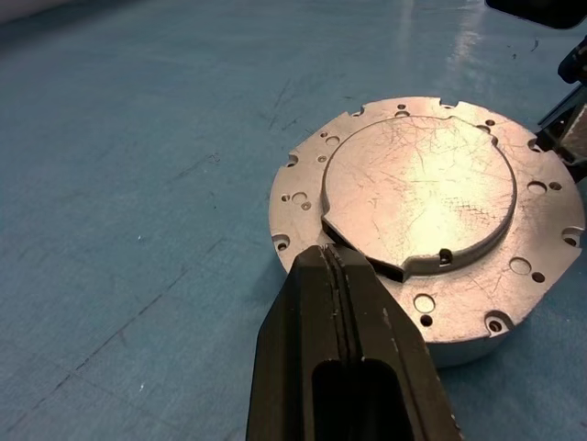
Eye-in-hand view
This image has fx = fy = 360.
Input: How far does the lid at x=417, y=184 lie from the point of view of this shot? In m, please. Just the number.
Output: 0.117
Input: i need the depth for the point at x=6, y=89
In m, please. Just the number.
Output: 0.286
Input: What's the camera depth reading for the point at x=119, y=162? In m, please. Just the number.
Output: 0.207
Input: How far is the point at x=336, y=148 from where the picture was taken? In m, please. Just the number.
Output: 0.142
